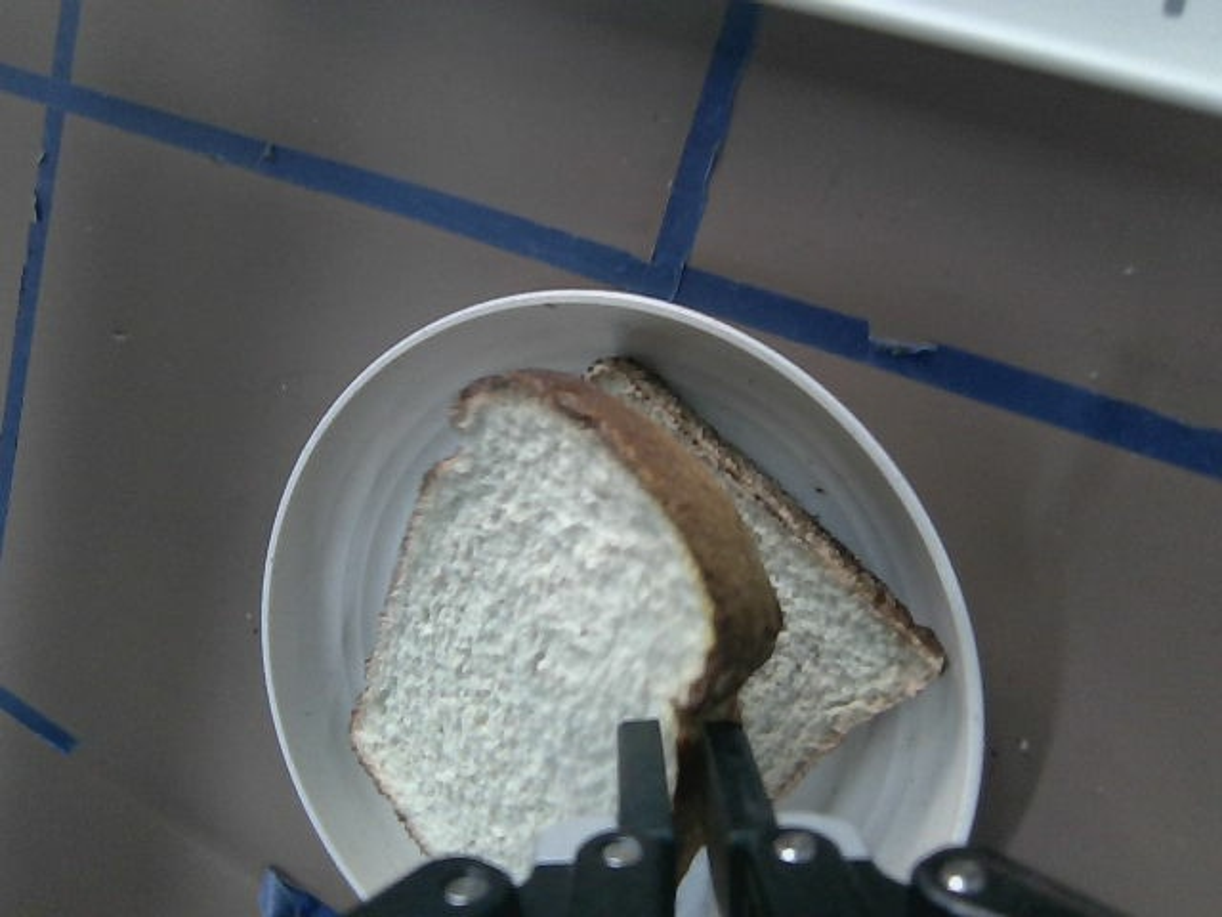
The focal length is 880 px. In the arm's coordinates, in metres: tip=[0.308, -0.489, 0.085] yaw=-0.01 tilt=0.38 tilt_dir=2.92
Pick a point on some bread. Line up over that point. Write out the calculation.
Bread: at (556, 669)
Where the gripper would land: (692, 772)
Gap right in the image ≈ -0.035 m
Gap up in the image ≈ 0.013 m
Image right, in the arm's axes = (cos(yaw), sin(yaw)) = (cos(-0.01), sin(-0.01)) = (1.000, -0.010)
Image up, in the arm's axes = (-sin(yaw), cos(yaw)) = (0.010, 1.000)
Move = gap right × image right + gap up × image up = -0.035 × (1.000, -0.010) + 0.013 × (0.010, 1.000) = (-0.035, 0.013) m
Goal = tip + move = (0.308, -0.489) + (-0.035, 0.013) = (0.273, -0.476) m
Distance to move = √((-0.035)² + 0.013²) = 0.037 m
Already lined up (within 0.02 m)? 0.037 ≥ 0.02, so no
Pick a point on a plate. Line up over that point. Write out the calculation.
Plate: at (316, 575)
Where the gripper would land: (692, 772)
Gap right in the image ≈ -0.135 m
Gap up in the image ≈ 0.023 m
Image right, in the arm's axes = (cos(yaw), sin(yaw)) = (cos(-0.01), sin(-0.01)) = (1.000, -0.010)
Image up, in the arm's axes = (-sin(yaw), cos(yaw)) = (0.010, 1.000)
Move = gap right × image right + gap up × image up = -0.135 × (1.000, -0.010) + 0.023 × (0.010, 1.000) = (-0.135, 0.024) m
Goal = tip + move = (0.308, -0.489) + (-0.135, 0.024) = (0.173, -0.465) m
Distance to move = √((-0.135)² + 0.024²) = 0.137 m
Already lined up (within 0.02 m)? 0.137 ≥ 0.02, so no
